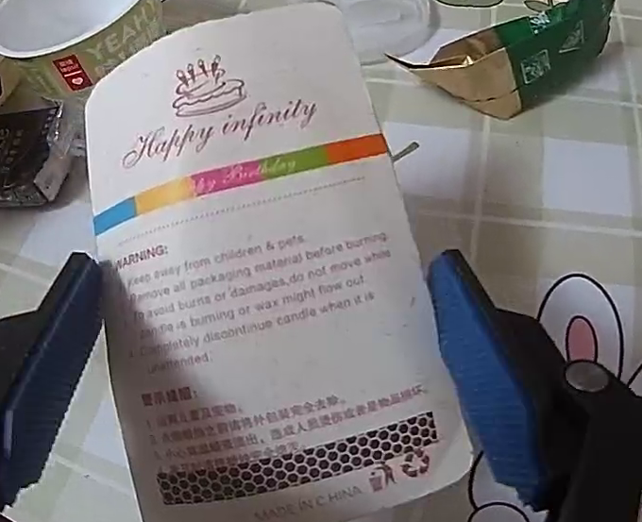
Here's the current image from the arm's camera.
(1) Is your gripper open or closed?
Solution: Open
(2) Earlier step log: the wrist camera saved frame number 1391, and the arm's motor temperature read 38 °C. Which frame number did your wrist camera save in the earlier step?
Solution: My wrist camera saved frame number 1391.
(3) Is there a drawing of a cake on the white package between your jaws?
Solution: Yes, there is.
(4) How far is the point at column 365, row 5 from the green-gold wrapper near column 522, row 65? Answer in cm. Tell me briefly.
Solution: That's roughly 9.5 centimeters.
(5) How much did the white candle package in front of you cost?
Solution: I can't tell its price from the photo.
